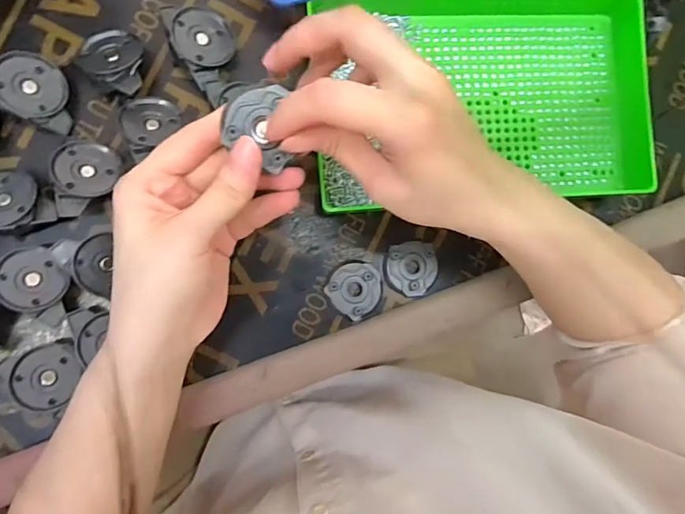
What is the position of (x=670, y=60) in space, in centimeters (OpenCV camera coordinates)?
(27.1, -16.2, 40.1)

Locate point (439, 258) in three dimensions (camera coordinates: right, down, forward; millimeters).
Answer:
(74, 2, 369)

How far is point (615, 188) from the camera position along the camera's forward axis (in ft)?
1.216

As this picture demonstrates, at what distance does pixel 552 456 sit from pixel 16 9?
0.453 m

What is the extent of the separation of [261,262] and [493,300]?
178 millimetres

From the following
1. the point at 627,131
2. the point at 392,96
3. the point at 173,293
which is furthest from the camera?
the point at 627,131

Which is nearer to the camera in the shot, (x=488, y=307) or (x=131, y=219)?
(x=131, y=219)

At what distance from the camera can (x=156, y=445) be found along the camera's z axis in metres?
0.284

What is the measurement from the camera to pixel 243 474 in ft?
1.372

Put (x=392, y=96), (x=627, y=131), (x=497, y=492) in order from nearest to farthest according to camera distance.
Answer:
(x=392, y=96) < (x=497, y=492) < (x=627, y=131)

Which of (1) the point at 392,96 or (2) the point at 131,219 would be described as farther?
(2) the point at 131,219

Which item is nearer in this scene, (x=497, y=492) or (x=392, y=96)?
(x=392, y=96)

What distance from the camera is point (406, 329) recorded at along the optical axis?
36.2cm

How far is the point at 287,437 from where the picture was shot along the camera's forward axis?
1.405 ft

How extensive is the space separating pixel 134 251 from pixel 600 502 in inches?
10.40

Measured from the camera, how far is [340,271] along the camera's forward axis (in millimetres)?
360

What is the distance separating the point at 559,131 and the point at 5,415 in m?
0.446

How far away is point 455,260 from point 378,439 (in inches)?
5.69

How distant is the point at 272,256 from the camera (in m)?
0.358

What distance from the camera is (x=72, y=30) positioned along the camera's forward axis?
1.116 ft

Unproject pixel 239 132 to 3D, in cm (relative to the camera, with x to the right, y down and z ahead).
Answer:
(-5.1, -6.1, 23.9)

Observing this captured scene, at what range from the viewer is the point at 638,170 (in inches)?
14.11

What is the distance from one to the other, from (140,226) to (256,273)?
0.130 meters
